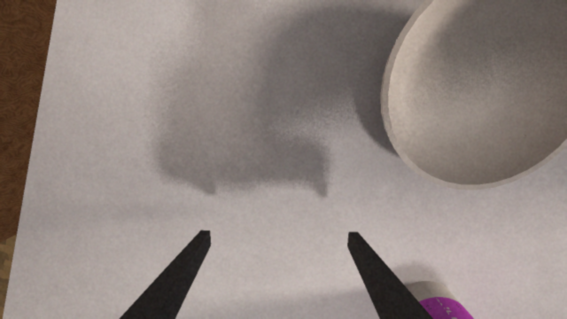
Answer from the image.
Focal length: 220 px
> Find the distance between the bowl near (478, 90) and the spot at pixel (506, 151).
The bowl near (478, 90) and the spot at pixel (506, 151) sit about 4.0 cm from each other.
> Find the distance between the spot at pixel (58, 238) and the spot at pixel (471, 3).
The spot at pixel (58, 238) and the spot at pixel (471, 3) sit about 30.5 cm from each other.
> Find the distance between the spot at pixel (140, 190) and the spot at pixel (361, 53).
The spot at pixel (140, 190) and the spot at pixel (361, 53) sit about 17.3 cm from each other.
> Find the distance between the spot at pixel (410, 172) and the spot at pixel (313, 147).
The spot at pixel (410, 172) and the spot at pixel (313, 147) sit about 7.0 cm from each other.
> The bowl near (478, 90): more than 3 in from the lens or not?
yep
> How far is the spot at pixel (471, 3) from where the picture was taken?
Along the camera's viewing axis, the spot at pixel (471, 3) is 11.2 cm out.
